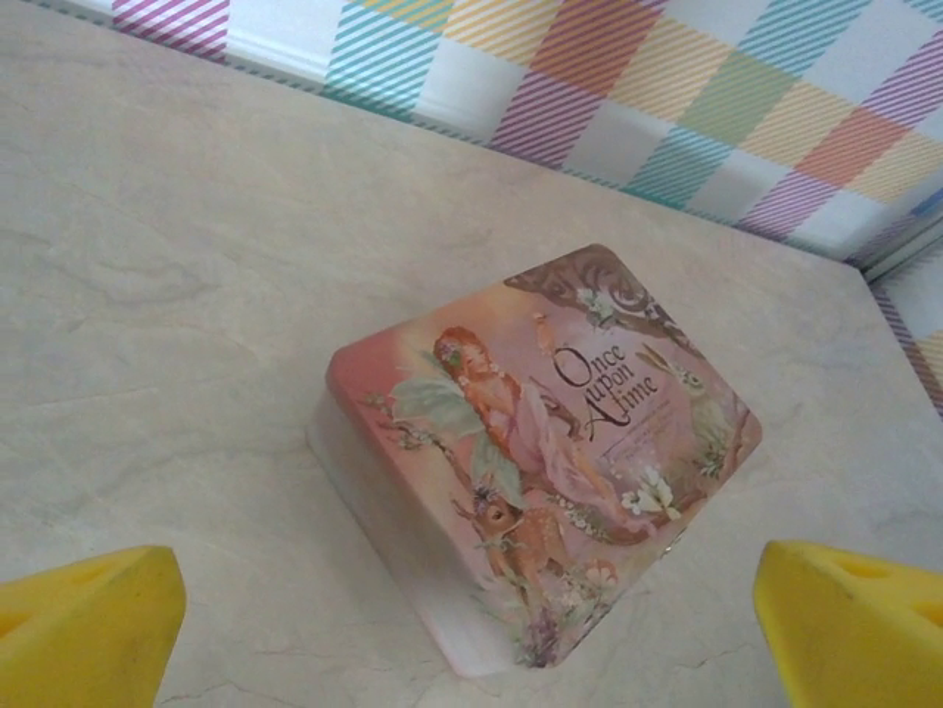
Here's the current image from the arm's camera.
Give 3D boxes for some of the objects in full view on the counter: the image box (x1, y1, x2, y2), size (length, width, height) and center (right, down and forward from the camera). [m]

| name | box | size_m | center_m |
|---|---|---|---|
| pink fairy tin box | [312, 245, 762, 676] | [0.237, 0.176, 0.087] | [0.044, 0.051, 0.366] |

